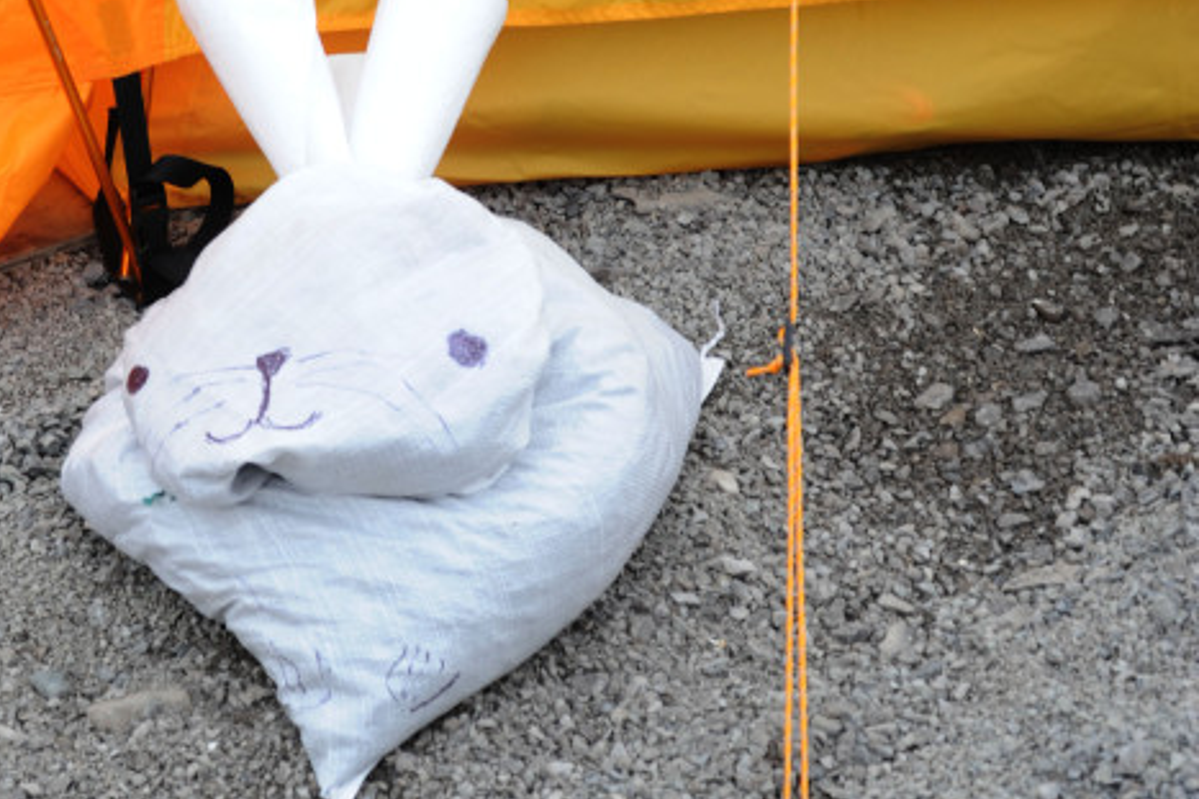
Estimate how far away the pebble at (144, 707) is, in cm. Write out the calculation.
Opposite edges: (89, 722), (189, 698)
Actual size ≈ 6.7 cm
Size in the image = √((189 - 89)² + (722 - 698)²) = 103 px
Focal length ≈ 4500 px
Distance from the camera = focal length · actual size / size in the image = 4500 · 6.7 / 103 = 292.7 cm
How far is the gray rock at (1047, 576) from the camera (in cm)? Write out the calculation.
Opposite edges: (1004, 584), (1081, 571)
Actual size ≈ 5.1 cm
Size in the image = √((1081 - 1004)² + (584 - 571)²) = 78 px
Distance from the camera = focal length · actual size / size in the image = 4500 · 5.1 / 78 = 294.2 cm
